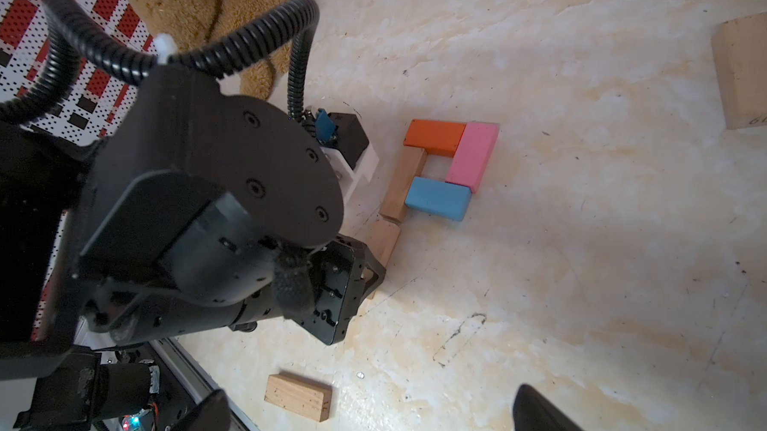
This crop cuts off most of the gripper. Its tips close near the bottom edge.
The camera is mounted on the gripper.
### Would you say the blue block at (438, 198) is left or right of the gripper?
right

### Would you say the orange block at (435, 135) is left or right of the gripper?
right

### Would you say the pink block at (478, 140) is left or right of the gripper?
right

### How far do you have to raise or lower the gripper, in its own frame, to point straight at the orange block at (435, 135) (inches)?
1.9 in up

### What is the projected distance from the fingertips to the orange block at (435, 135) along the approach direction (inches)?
9.9 in

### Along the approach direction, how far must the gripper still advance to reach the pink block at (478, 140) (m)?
0.223 m

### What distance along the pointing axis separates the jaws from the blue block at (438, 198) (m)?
0.205 m

